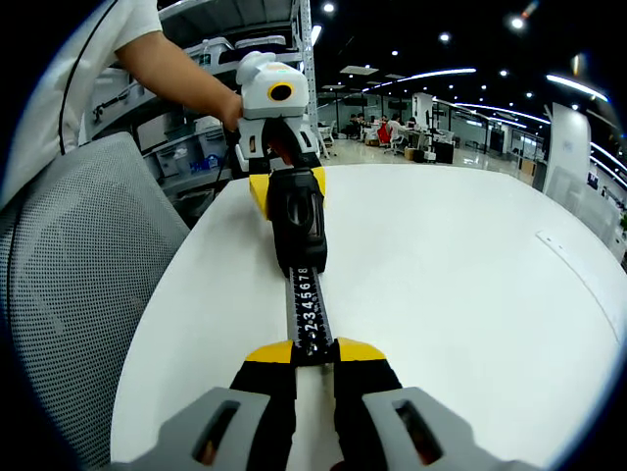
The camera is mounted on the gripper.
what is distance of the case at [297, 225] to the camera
approx. 16.3 centimetres

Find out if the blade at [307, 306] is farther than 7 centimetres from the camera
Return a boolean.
true

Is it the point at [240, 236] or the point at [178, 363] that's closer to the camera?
the point at [178, 363]

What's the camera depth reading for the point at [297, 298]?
approx. 15.1 centimetres

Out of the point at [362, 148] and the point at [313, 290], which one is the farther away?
the point at [362, 148]

